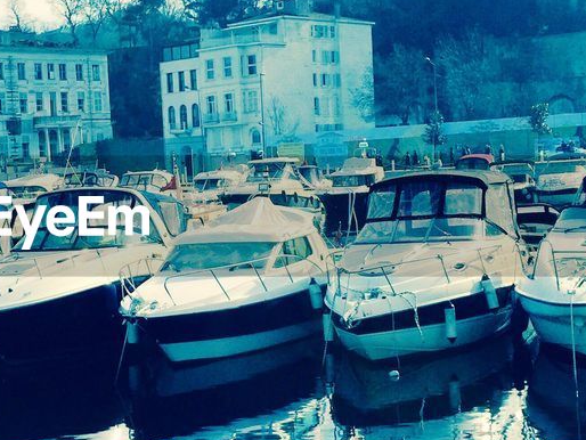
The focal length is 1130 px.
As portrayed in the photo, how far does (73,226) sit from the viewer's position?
71.0 ft

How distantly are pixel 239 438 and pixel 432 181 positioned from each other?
8.00 meters

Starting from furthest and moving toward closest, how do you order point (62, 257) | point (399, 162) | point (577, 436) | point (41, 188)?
1. point (399, 162)
2. point (41, 188)
3. point (62, 257)
4. point (577, 436)

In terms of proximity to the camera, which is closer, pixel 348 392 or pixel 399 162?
pixel 348 392

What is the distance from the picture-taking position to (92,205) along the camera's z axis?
2215 centimetres

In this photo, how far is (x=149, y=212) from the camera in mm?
22476

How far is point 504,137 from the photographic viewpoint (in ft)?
229

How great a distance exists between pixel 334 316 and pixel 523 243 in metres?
6.00

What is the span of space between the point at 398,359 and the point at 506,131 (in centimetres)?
5349

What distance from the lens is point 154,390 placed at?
696 inches

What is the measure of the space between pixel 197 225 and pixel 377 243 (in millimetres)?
9715

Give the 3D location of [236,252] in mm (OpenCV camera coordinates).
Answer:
(-1014, 582, 20220)

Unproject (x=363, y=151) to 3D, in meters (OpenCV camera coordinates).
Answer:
(4.01, -4.01, 66.43)

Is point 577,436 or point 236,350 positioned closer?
point 577,436

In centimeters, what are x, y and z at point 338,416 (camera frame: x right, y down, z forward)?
(62, 278, 1614)

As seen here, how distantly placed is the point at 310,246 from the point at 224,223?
5.81ft

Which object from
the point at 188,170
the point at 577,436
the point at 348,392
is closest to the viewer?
the point at 577,436

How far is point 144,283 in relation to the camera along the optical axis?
19602mm

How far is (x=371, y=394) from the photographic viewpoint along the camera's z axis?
1717 centimetres

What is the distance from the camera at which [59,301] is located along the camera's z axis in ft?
61.1

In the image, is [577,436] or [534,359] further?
[534,359]

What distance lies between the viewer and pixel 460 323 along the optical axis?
61.2 feet

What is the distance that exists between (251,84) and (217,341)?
6244 cm
